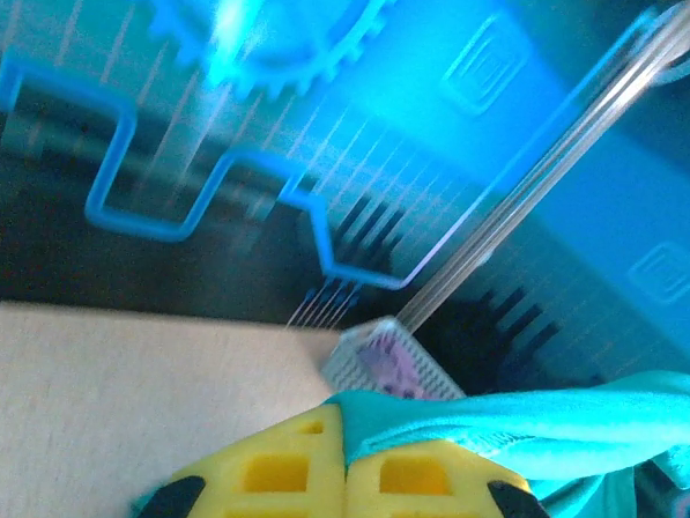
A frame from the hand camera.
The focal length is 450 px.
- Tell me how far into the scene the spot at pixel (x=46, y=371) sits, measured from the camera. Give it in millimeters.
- approx. 493 millimeters
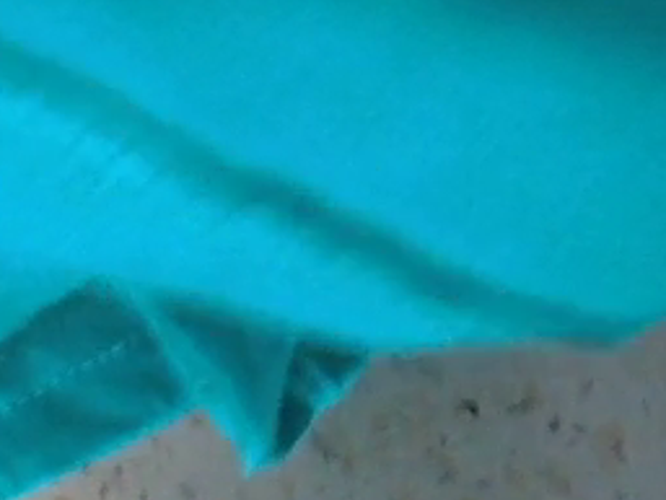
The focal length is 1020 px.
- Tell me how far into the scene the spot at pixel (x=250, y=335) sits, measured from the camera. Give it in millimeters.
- approx. 116 millimeters
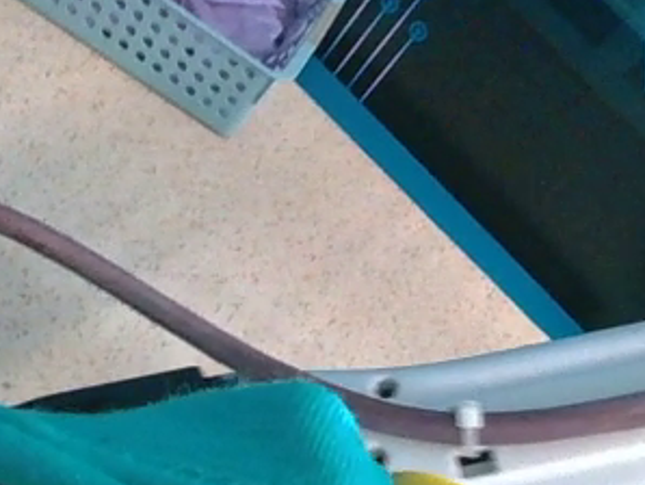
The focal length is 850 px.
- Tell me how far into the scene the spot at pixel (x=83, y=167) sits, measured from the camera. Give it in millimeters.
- approx. 580 millimeters
